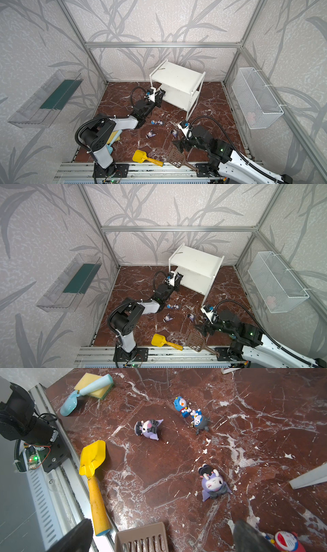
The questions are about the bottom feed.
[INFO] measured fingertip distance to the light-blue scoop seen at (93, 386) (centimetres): 43.5
